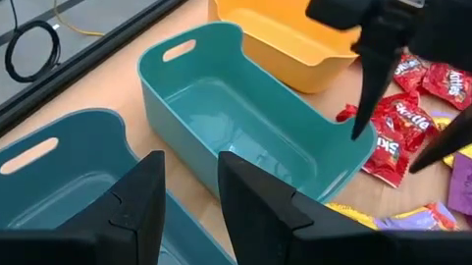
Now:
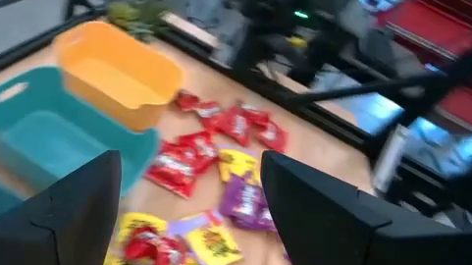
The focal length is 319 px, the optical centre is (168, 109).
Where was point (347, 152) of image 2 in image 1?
out of view
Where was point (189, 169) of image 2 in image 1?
[393, 145]
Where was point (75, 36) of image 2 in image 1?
out of view
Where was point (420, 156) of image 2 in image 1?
out of view
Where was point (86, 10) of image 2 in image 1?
out of view
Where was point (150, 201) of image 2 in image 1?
[343, 188]
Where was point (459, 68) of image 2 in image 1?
out of view
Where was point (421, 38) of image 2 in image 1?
out of view
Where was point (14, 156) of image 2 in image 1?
[182, 128]
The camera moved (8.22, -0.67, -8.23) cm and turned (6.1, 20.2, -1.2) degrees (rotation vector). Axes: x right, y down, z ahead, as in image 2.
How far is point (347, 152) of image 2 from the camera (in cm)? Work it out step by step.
Same point in image 1: out of view, so can't triangulate
Depth by eye ≈ 73.4 cm
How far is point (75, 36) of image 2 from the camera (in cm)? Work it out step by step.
Same point in image 1: out of view, so can't triangulate
Depth by eye ≈ 54.8 cm
